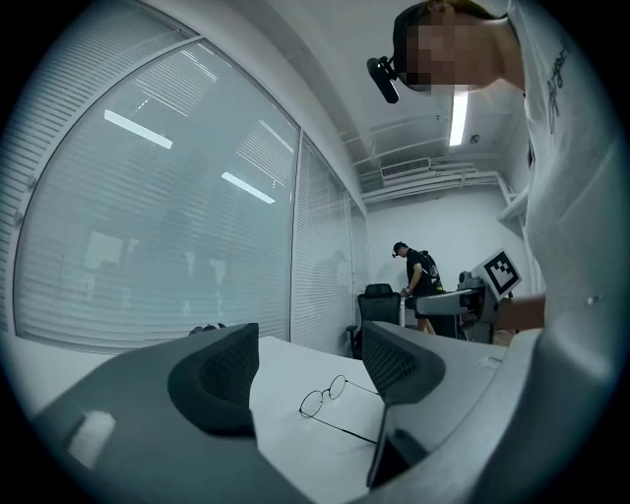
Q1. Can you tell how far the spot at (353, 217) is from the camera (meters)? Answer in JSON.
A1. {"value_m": 2.121}

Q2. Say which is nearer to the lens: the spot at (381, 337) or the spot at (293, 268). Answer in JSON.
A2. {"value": "spot at (381, 337)"}

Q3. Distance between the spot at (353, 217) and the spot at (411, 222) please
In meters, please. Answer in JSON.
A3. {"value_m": 1.438}

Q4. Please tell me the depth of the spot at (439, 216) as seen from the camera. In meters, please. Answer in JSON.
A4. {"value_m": 2.379}

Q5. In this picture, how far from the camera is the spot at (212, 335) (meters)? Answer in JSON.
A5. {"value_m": 0.059}

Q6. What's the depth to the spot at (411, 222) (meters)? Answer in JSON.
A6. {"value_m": 2.612}

